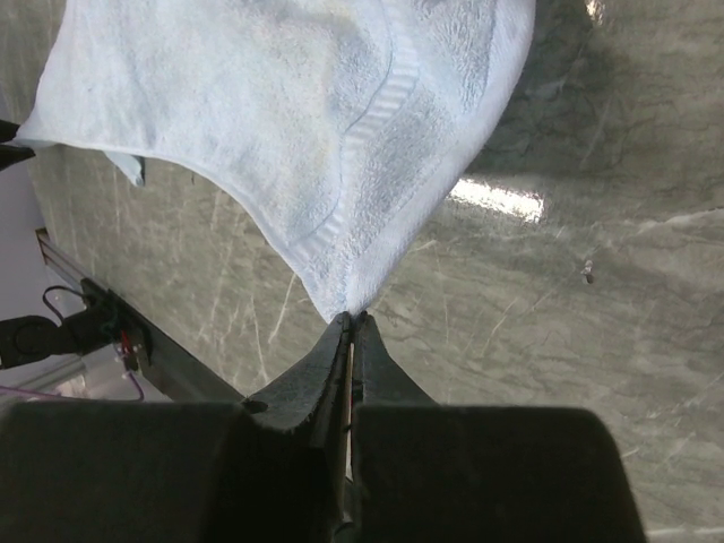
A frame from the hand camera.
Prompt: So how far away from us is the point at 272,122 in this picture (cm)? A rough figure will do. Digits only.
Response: 30

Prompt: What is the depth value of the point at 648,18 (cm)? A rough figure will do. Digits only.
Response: 17

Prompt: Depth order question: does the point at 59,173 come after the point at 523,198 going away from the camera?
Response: Yep

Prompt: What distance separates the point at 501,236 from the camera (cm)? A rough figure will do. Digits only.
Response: 23

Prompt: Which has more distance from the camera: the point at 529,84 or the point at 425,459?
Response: point at 529,84

